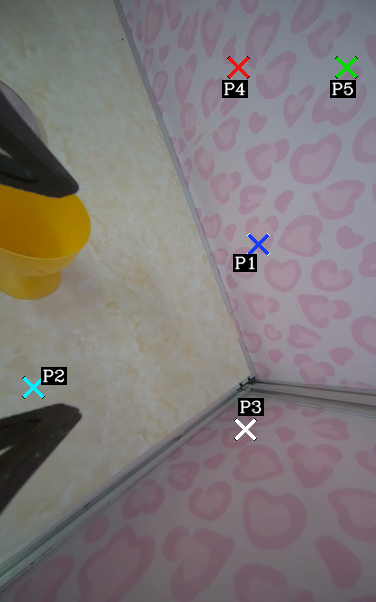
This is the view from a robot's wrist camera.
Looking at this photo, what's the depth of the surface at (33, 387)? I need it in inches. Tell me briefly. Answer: Around 11 inches.
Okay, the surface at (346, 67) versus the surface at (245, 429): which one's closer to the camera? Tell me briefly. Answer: the surface at (346, 67)
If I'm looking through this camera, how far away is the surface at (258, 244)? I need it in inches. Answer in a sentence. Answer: The depth is 18 inches.
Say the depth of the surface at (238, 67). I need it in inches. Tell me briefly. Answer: 15 inches or so.
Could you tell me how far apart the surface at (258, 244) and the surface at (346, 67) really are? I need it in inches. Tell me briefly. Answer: Around 10 inches.
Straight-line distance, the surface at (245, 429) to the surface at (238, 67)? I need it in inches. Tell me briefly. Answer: Roughly 27 inches in a straight line.
